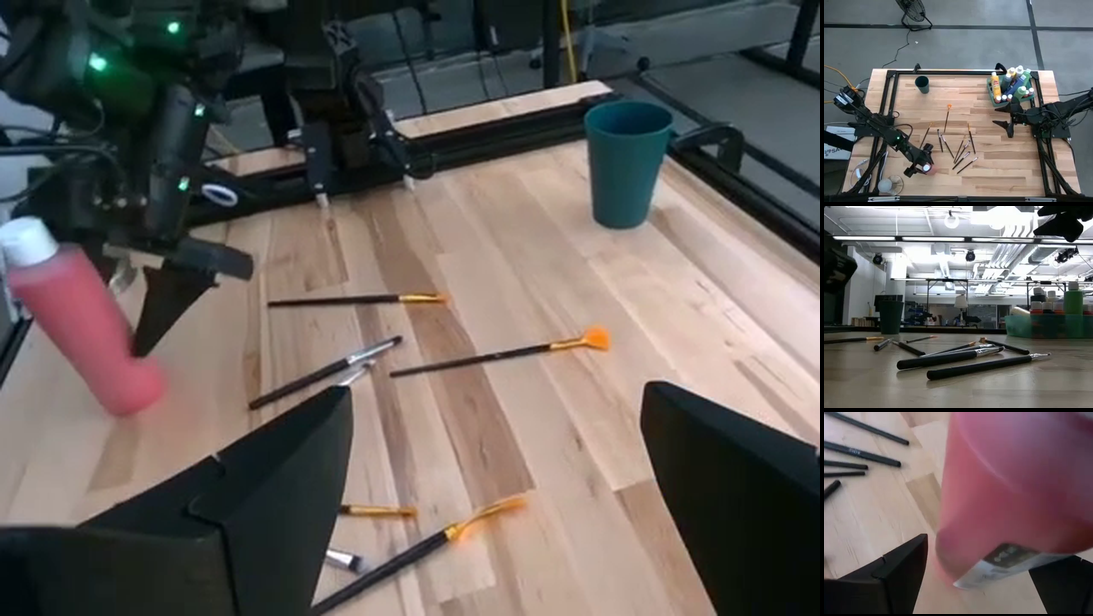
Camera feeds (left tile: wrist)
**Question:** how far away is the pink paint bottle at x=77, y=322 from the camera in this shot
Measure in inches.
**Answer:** About 15.4 inches.

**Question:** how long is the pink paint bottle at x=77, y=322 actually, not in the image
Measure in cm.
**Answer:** About 16.6 centimetres.

